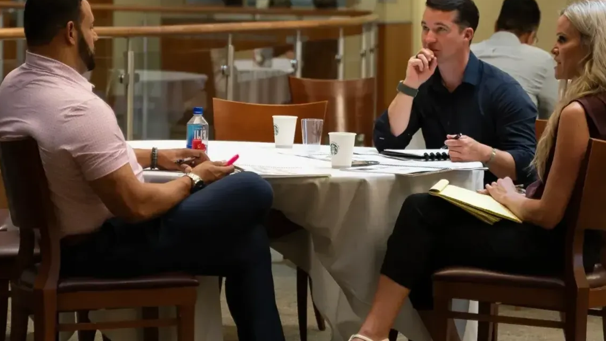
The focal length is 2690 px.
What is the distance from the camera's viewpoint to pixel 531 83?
11.8 m

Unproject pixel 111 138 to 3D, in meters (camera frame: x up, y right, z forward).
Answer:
(0.08, -0.50, 7.02)

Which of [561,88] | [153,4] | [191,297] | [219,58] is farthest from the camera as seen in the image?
[153,4]

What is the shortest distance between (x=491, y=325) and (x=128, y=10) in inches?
537

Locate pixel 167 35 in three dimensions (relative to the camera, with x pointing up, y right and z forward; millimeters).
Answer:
(670, -675, 13410)

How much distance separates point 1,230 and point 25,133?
1950mm

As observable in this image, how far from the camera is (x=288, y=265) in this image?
1314 cm

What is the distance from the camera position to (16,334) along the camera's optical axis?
24.5 ft

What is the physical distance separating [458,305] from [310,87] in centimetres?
427

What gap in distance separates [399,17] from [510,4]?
1074 centimetres

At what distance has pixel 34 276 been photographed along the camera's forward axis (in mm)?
7258

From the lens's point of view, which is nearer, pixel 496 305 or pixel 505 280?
pixel 505 280

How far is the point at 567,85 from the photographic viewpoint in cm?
793

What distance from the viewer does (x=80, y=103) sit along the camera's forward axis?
709cm

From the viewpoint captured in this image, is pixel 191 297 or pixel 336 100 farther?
pixel 336 100

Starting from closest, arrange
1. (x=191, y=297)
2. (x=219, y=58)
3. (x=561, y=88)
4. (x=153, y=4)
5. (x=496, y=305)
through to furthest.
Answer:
(x=191, y=297) → (x=496, y=305) → (x=561, y=88) → (x=219, y=58) → (x=153, y=4)

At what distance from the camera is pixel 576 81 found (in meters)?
7.61

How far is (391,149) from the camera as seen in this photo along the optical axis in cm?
887

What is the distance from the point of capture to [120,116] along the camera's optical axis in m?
13.0

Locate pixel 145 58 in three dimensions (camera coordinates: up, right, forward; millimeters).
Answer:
(550, -778, 13261)

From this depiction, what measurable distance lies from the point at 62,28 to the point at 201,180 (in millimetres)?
585

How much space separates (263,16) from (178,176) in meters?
14.7

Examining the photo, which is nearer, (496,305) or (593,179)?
(593,179)
